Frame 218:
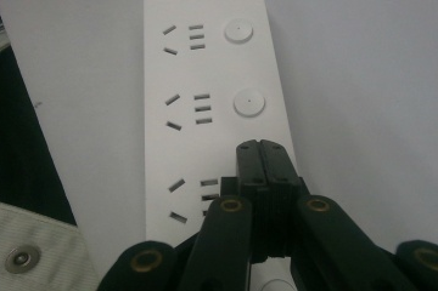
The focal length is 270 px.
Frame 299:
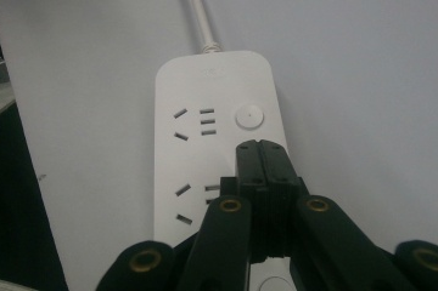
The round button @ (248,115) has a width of 1.5 cm.
